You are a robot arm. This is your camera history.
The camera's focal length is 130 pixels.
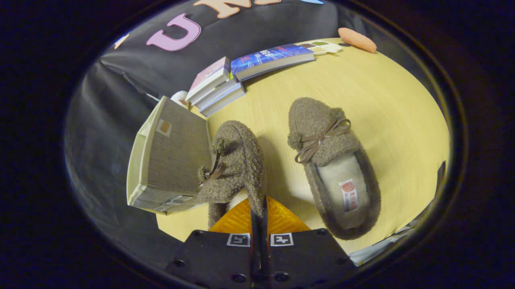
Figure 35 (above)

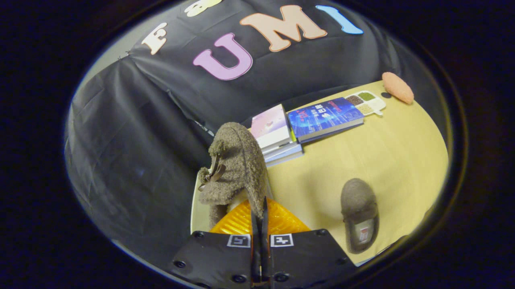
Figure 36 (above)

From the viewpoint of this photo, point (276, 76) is 63.3 cm away.
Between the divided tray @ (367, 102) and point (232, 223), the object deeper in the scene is the divided tray @ (367, 102).
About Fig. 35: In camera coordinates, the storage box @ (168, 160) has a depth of 17.2 cm.
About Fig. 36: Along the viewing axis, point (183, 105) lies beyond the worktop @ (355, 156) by 47.5 cm.
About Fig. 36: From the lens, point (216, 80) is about 67.8 cm away.
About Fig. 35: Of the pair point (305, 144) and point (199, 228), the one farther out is point (199, 228).
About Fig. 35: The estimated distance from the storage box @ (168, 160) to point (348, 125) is 25.5 cm.
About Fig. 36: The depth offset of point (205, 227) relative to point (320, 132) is -12.3 cm.
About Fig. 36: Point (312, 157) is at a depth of 42.7 cm.
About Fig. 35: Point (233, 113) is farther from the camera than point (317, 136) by 21.4 cm.
